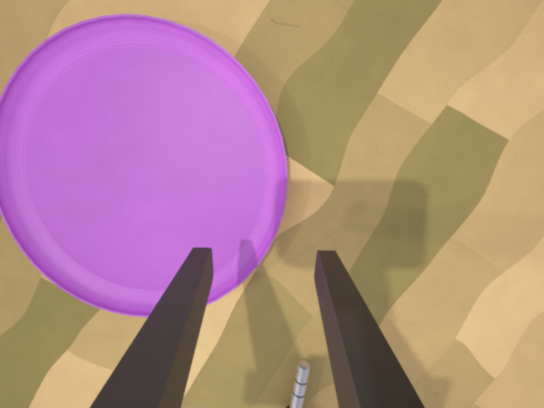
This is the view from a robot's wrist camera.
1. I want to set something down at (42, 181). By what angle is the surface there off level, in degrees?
0
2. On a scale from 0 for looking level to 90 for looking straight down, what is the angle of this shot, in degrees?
80
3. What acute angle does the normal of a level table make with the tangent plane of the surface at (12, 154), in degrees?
63
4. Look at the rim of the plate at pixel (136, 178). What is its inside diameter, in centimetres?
13.4
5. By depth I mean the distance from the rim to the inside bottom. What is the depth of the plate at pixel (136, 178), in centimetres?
0.7
